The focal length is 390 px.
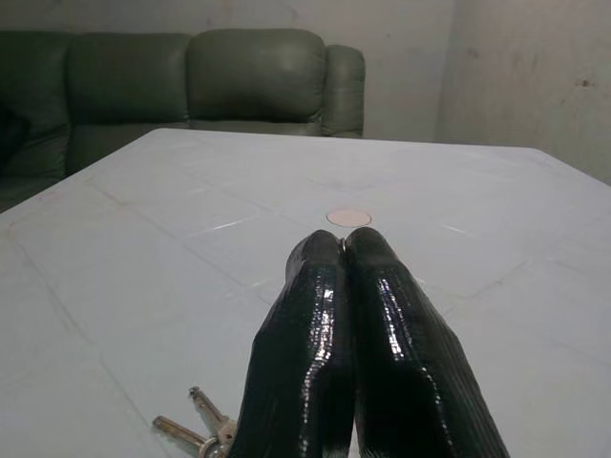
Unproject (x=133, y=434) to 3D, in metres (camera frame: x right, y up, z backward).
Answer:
(-0.085, -0.105, -0.192)

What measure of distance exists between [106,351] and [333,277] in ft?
0.74

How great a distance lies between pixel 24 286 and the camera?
303 mm

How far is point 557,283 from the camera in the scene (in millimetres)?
321

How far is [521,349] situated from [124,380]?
246mm

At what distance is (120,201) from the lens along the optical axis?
458mm

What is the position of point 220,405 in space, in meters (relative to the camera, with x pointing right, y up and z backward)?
(-0.046, -0.097, -0.207)

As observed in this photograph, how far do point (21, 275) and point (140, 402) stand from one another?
0.19 meters

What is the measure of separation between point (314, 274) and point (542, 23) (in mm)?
1127

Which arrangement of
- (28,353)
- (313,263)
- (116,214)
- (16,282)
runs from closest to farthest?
(313,263) < (28,353) < (16,282) < (116,214)

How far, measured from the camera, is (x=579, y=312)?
28.7 centimetres

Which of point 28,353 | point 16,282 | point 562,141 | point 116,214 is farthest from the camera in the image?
point 562,141

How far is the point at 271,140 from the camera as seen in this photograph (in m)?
0.84

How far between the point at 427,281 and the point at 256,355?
0.28 metres

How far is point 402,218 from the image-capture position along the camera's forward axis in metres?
0.43

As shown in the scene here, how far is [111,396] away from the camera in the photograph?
212 mm

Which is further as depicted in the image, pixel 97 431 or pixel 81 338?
pixel 81 338

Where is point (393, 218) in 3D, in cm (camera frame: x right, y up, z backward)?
(9.9, 0.5, -43.3)

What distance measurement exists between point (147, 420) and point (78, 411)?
0.126 ft

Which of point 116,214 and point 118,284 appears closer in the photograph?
point 118,284

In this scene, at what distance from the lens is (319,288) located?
6.9 cm

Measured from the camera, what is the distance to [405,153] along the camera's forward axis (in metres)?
0.79

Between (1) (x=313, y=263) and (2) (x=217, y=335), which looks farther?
(2) (x=217, y=335)
